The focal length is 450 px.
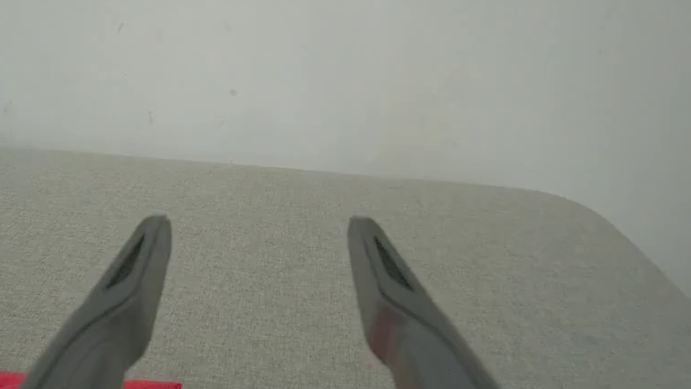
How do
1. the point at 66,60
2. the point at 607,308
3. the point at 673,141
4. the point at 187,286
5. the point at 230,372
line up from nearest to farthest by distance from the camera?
the point at 230,372, the point at 187,286, the point at 607,308, the point at 66,60, the point at 673,141

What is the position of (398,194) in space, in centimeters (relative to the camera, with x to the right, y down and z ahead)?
(5.2, 0.0, 47.6)

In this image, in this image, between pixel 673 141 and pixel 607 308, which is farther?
pixel 673 141

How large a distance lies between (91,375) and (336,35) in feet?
1.887

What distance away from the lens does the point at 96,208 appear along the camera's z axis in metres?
0.373

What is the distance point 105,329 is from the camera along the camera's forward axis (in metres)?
0.070

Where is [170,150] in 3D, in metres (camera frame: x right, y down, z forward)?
(-0.265, -0.069, 0.651)

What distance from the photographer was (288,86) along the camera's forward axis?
24.23 inches

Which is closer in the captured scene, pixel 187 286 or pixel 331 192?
pixel 187 286

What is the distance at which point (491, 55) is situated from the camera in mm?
610

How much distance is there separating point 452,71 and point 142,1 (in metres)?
0.414

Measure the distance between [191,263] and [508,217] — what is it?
12.34 inches

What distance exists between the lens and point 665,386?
30.6cm

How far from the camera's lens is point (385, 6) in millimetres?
576

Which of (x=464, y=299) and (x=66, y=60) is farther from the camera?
(x=66, y=60)

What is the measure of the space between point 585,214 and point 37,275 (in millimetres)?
531

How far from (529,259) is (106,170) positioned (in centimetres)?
41.9

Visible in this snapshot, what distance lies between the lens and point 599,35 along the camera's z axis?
0.605 metres

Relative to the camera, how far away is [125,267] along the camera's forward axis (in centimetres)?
8.5

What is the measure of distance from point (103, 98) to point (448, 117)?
0.492m

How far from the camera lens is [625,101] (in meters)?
0.645

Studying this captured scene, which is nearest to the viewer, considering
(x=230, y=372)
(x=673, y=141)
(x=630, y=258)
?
(x=230, y=372)

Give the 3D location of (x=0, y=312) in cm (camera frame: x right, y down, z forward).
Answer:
(-22.2, 7.6, 25.3)
